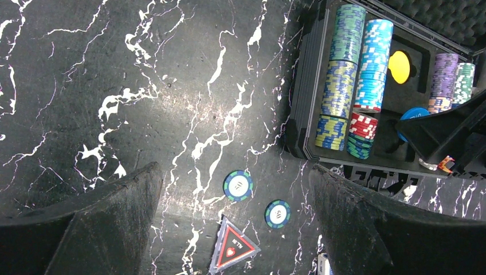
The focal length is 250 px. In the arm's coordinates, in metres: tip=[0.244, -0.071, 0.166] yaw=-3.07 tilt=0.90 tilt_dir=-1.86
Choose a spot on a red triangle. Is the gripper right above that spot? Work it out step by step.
Red triangle: at (235, 251)
Where the gripper would land: (182, 148)
Gap right in the picture: about 0.064 m
Gap up in the picture: about -0.133 m
Picture right, in the arm's axes = (cos(yaw), sin(yaw)) = (cos(-3.07), sin(-3.07)) = (-0.997, -0.072)
Picture up, in the arm's axes = (-sin(yaw), cos(yaw)) = (0.072, -0.997)
Move = gap right * picture right + gap up * picture up = 0.064 * (-0.997, -0.072) + (-0.133) * (0.072, -0.997) = (-0.073, 0.128) m
Target = tip + move = (0.244, -0.071) + (-0.073, 0.128) = (0.171, 0.057) m
Length of the move = sqrt((-0.073)^2 + 0.128^2) = 0.147 m
Lined up (within 0.02 m)? 0.147 >= 0.02, so no
